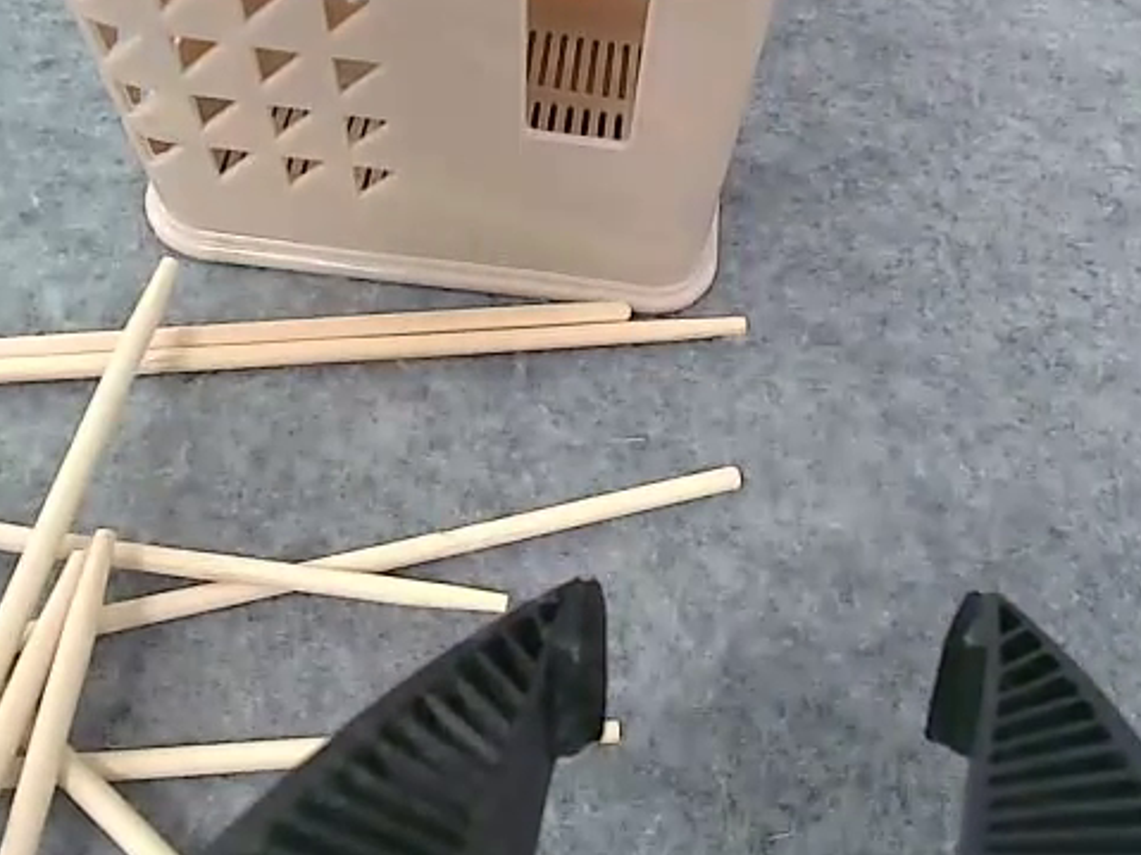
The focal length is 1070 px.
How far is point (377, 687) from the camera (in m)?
0.220
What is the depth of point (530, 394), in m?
0.260
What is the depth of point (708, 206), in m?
0.256
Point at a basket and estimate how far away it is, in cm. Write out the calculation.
Location: (415, 65)
Edges: (106, 80), (753, 80)
Span in pixels = 753 - 106 = 647 px
True span: about 13.4 cm
Distance from the camera = focal length * true span / span in pixels = 1070 * 13.4 / 647 = 22.2 cm
